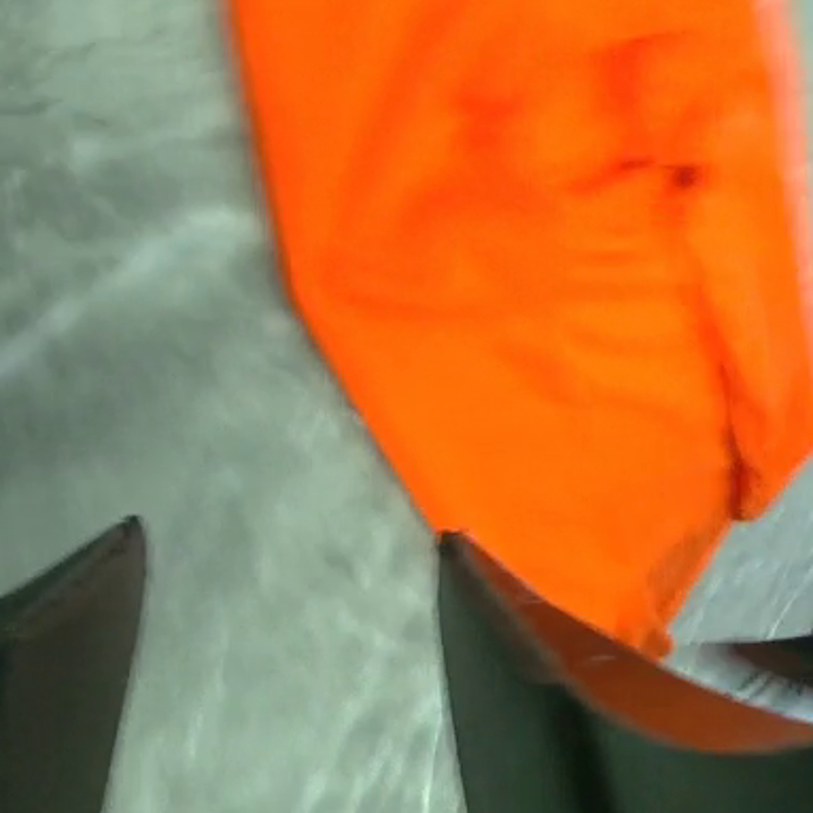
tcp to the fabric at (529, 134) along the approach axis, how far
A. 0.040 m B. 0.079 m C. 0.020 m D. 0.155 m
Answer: D. 0.155 m
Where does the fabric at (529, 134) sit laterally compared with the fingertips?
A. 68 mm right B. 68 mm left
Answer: A. 68 mm right
